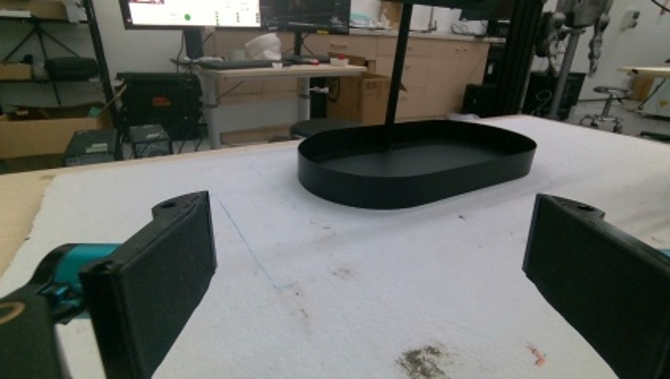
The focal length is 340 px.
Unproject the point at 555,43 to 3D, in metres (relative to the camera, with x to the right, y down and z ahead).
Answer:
(1.732, -1.153, 2.677)

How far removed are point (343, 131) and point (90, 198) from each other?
0.265m

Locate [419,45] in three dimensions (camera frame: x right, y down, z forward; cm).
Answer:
(65.6, -112.8, 266.3)

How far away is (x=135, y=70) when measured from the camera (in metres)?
2.549

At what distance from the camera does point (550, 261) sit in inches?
3.44

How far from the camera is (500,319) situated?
0.184 metres

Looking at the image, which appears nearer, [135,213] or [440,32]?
[135,213]

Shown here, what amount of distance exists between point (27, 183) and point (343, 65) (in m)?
1.582

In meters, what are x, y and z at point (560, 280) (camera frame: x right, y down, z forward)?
(0.055, 0.022, 0.084)

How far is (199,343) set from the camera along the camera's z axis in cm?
16.3

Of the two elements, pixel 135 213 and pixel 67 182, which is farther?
pixel 67 182

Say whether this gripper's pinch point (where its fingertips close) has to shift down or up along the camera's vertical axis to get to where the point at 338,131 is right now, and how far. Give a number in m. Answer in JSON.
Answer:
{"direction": "up", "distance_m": 0.077}

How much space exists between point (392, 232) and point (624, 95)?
3793 mm

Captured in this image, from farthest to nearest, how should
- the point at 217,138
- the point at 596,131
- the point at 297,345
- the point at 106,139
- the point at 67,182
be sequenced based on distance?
1. the point at 217,138
2. the point at 106,139
3. the point at 596,131
4. the point at 67,182
5. the point at 297,345

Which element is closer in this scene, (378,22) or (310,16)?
(310,16)

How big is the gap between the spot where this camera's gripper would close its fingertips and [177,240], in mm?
59

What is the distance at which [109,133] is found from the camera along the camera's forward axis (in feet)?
4.941

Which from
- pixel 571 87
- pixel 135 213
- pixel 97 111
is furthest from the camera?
pixel 571 87

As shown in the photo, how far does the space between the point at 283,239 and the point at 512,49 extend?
1946mm

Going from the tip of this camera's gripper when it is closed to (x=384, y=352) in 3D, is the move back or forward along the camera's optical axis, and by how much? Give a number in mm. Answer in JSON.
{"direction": "forward", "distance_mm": 48}

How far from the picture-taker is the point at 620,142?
21.28 inches

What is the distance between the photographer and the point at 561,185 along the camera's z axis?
1.193 ft

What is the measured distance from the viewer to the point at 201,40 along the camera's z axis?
160.3 centimetres

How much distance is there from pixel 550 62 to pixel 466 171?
309.6 cm

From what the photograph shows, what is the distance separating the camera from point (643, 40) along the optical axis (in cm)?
296.3

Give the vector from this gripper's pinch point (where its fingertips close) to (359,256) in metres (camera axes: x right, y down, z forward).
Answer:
(0.007, 0.038, 0.119)

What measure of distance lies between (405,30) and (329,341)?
35.0cm
